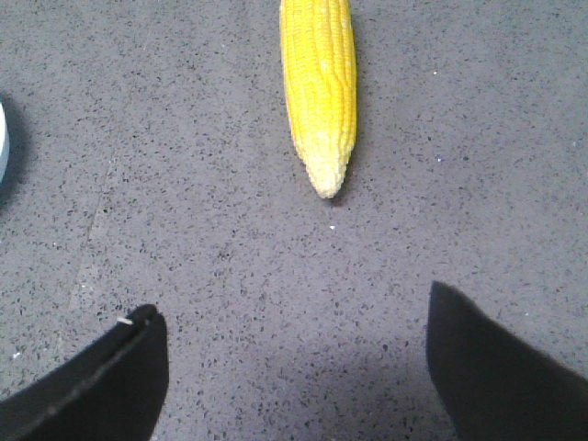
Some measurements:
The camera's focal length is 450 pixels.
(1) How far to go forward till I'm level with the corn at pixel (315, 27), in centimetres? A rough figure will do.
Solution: 23
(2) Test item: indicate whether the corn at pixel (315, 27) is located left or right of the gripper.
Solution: right
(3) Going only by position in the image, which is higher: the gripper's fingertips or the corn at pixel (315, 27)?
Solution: the corn at pixel (315, 27)
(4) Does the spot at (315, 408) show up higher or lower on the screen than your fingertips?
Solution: lower
